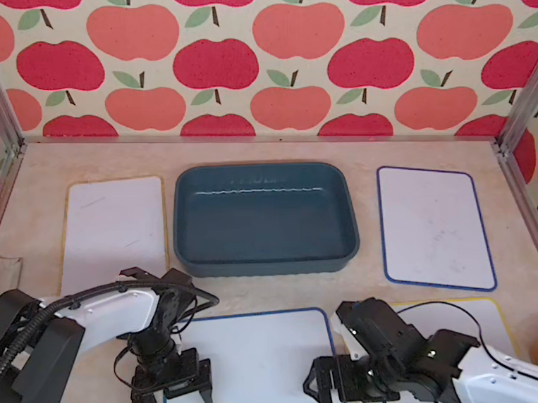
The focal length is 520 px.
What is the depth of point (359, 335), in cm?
68.5
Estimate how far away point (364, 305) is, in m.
0.704
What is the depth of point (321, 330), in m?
0.914
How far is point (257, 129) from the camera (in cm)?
126.0
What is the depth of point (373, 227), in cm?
107.4
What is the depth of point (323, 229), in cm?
105.4
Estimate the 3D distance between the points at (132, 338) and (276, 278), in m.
0.345
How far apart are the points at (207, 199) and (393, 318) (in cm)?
53.9
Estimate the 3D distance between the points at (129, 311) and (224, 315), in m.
0.370
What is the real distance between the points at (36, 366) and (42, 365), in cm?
0.5
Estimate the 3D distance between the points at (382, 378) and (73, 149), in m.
0.857
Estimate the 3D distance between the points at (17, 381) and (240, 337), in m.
0.500
